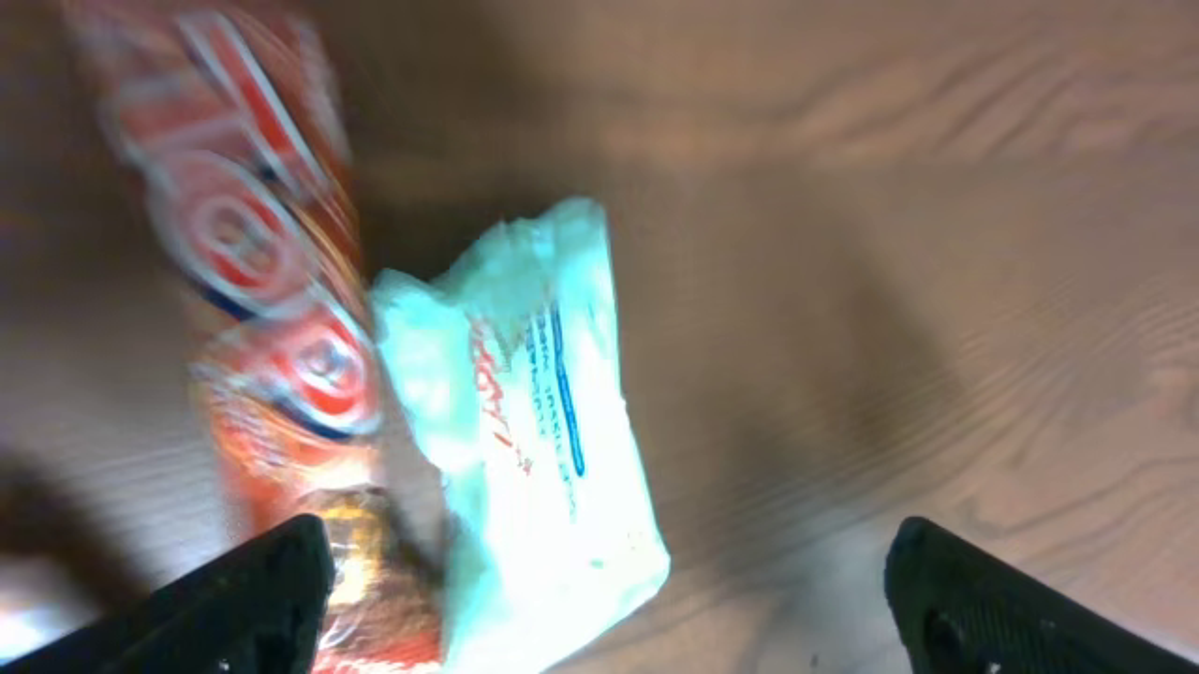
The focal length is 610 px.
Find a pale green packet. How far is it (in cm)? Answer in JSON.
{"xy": [497, 337], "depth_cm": 14.0}
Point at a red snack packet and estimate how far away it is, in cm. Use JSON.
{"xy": [210, 68], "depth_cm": 12.3}
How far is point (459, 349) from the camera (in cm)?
13.9
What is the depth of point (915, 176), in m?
0.28
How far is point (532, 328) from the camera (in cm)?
14.8
